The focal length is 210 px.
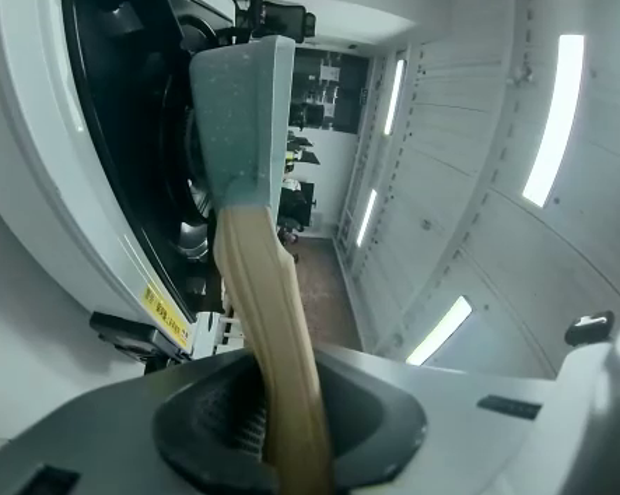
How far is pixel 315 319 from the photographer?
3586 mm

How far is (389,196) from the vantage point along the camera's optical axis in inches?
146.76

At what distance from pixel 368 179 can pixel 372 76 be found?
88.41 inches

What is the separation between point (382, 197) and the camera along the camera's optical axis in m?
3.836

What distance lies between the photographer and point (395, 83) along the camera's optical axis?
2.610m

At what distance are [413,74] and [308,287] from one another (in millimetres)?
4130

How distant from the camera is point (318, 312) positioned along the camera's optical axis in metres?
3.683

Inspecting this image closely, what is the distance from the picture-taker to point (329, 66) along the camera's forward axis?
369.4cm

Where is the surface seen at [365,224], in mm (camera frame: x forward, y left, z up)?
(3997, -1069, 433)

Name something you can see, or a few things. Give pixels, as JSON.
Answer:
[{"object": "pan", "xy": [240, 119]}, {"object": "handle", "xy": [269, 320]}]

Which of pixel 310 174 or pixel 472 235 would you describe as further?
pixel 310 174

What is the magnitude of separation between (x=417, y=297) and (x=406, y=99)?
9.993 ft

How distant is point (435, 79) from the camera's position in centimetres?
228.5

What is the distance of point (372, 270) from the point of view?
4120 mm

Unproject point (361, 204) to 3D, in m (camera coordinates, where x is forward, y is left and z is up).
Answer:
(4.284, -1.074, 0.868)

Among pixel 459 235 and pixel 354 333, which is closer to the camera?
pixel 459 235

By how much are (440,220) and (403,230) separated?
776mm

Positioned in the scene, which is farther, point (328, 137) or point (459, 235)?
point (328, 137)
